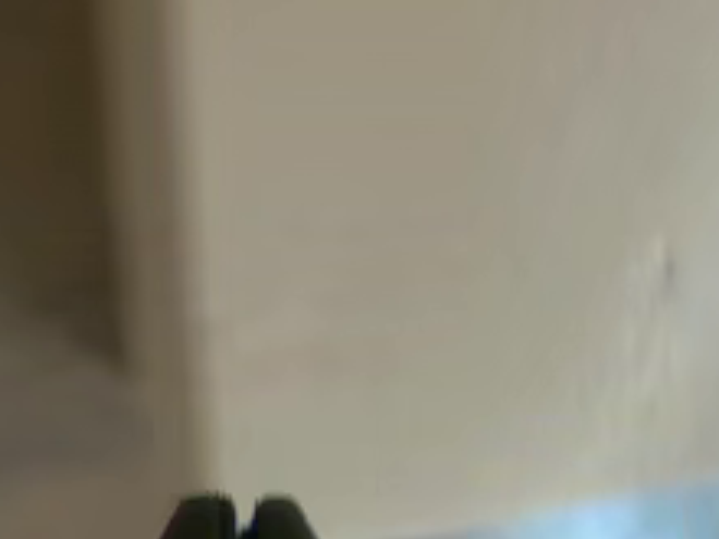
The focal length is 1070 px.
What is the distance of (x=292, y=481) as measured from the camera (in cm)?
20.9

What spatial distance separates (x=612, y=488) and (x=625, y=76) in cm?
8.8

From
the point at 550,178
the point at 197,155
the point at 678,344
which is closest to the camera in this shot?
the point at 197,155

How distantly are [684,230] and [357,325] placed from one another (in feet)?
0.239

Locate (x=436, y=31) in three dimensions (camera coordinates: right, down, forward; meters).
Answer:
(0.014, -0.044, 0.196)

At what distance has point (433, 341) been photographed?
21.2 centimetres

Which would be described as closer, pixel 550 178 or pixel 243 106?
pixel 243 106

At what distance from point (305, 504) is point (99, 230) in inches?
4.44

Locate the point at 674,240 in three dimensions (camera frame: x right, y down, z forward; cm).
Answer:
(6.4, -0.7, 22.6)

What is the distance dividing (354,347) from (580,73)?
6.9 centimetres

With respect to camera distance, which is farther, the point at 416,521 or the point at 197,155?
the point at 416,521

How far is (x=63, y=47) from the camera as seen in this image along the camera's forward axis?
10.67 inches

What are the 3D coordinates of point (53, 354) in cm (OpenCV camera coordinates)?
(-8.5, 2.3, 29.1)

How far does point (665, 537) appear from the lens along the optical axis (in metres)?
0.386

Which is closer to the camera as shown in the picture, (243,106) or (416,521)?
(243,106)

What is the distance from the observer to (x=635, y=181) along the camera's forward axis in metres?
0.219

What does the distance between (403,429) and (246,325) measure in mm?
40

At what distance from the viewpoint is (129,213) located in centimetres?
28.9

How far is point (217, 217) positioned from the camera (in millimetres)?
190

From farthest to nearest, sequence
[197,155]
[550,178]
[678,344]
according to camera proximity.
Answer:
[678,344], [550,178], [197,155]

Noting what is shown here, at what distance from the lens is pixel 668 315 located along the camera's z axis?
230 millimetres

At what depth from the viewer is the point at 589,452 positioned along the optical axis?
0.231 m

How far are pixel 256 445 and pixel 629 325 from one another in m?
0.082
